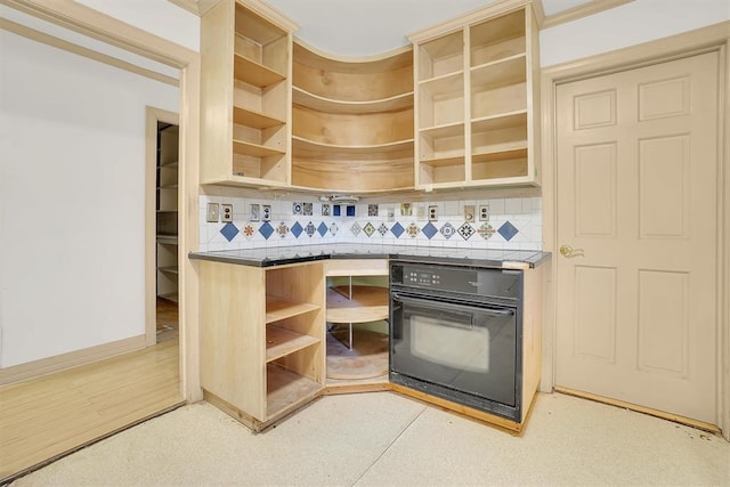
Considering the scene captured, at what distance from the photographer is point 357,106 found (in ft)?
8.56

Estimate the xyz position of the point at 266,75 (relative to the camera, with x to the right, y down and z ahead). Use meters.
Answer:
(-0.62, -1.06, 2.17)

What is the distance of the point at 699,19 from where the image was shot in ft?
5.71

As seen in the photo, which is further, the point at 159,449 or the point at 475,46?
the point at 475,46

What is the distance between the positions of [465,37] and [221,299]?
2109 mm

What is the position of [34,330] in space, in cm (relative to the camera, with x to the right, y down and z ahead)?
(-232, 61, 241)

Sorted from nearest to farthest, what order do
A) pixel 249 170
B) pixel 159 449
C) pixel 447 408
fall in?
pixel 159 449 < pixel 447 408 < pixel 249 170

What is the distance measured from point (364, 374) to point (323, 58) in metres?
2.23

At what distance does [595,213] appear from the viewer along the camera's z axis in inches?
80.7

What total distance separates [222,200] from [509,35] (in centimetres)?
211

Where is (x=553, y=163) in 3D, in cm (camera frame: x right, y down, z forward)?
(117, -49, 213)

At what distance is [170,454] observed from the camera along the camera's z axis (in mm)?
1580

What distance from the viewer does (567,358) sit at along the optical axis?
7.09ft

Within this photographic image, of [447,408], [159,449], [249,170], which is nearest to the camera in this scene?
[159,449]

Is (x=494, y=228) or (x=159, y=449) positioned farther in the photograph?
(x=494, y=228)

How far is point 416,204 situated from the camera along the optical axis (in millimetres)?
2701

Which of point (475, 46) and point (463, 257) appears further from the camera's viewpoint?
point (475, 46)

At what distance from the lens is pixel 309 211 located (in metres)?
2.85

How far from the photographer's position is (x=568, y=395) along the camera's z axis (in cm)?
214

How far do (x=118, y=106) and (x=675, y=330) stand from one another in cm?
412

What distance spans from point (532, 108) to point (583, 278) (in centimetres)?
106

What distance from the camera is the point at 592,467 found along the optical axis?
1495 millimetres

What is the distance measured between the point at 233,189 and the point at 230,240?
0.33 m
